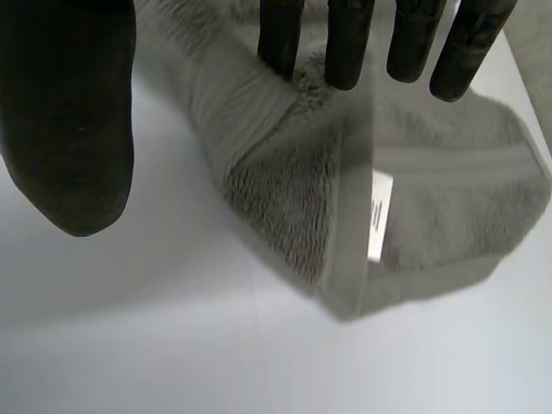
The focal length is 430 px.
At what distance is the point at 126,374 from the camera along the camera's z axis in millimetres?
158

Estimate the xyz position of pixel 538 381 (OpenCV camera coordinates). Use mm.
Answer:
(212, 141, 345)

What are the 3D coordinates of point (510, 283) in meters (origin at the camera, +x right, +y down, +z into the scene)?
(0.198, 0.064, 0.360)

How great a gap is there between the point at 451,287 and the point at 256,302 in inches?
6.14

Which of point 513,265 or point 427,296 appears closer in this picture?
point 427,296

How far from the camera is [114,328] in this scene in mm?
161

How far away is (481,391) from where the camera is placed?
11.12 inches

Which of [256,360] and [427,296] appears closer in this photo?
[256,360]

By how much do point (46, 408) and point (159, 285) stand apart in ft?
0.18

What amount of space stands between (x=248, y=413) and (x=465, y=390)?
0.534ft

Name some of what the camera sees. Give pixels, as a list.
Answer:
- small white tag (377, 213)

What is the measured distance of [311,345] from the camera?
208 mm

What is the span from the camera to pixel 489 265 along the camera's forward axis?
0.32 metres

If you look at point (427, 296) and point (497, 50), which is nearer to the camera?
point (427, 296)

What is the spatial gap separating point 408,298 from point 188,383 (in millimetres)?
145

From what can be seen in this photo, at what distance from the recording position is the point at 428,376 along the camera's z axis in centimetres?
25.4

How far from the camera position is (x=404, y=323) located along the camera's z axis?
252 mm

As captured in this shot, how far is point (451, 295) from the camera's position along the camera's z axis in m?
0.29
